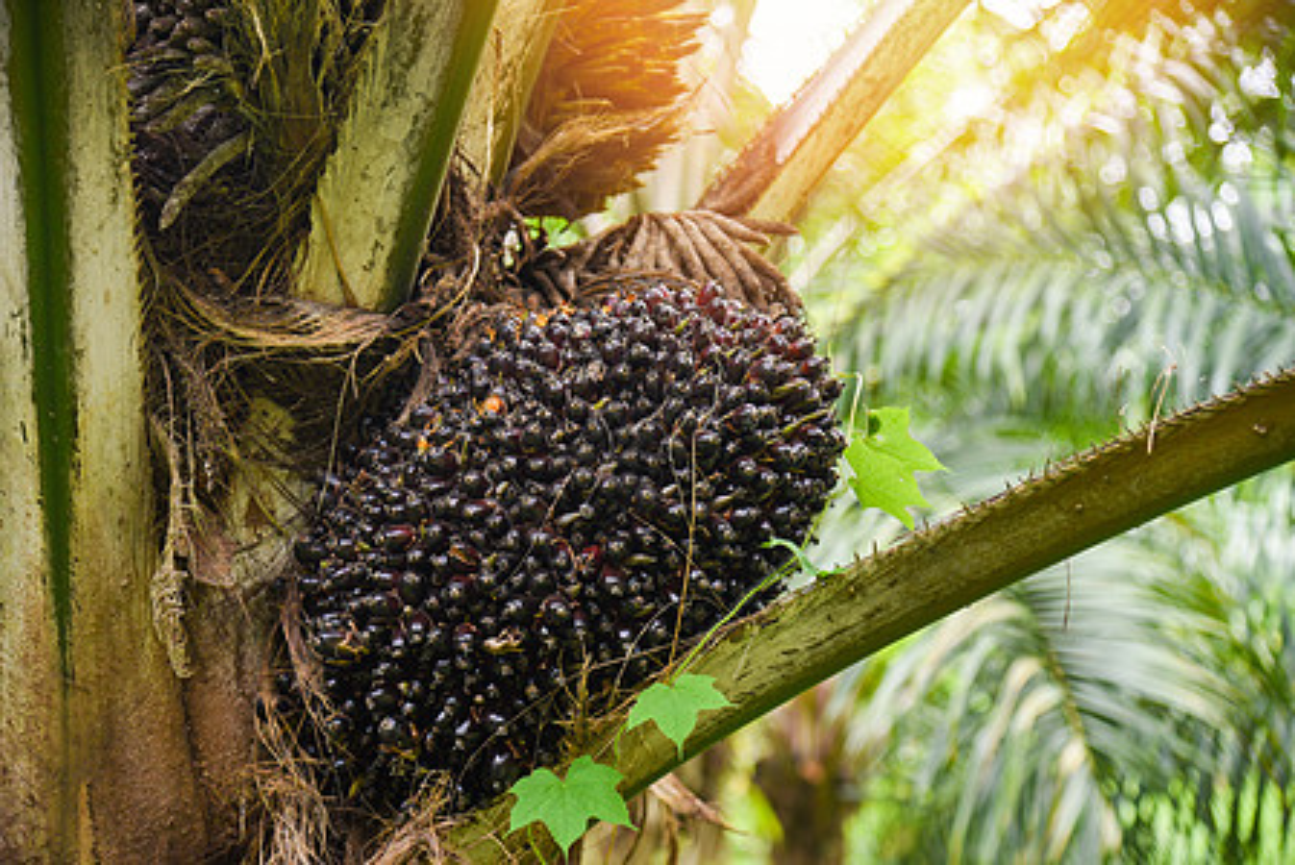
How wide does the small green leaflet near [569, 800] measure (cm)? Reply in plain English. Looks like 7.3cm.
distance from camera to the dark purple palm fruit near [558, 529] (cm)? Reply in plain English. Estimated at 113.2cm.
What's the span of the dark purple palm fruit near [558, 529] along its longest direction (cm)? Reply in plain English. It's about 45.1cm long.
